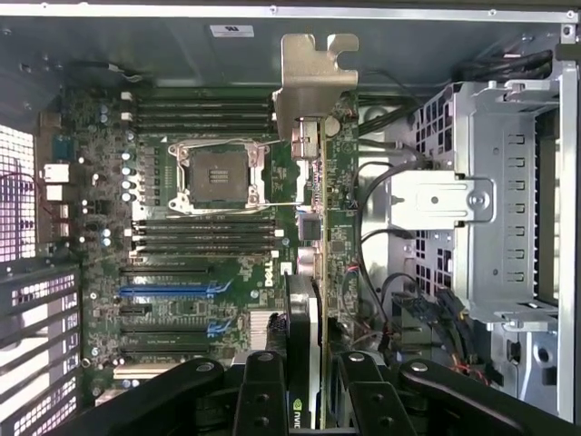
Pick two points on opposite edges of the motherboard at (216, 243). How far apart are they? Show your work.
True span: about 28.8 cm
Edge pixels: (70, 246), (352, 242)
Span in the image = sqrt((352 - 70)^2 + (246 - 242)^2) = 282 px
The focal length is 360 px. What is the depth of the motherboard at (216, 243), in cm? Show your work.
Distance = focal length * true span / span in the image = 360 * 28.8 / 282 = 36.8 cm
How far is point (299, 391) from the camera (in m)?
0.131
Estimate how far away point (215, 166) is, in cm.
36.3
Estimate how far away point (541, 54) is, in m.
0.251
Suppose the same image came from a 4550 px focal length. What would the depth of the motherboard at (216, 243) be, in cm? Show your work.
Distance = focal length * true span / span in the image = 4550 * 28.8 / 282 = 464.7 cm
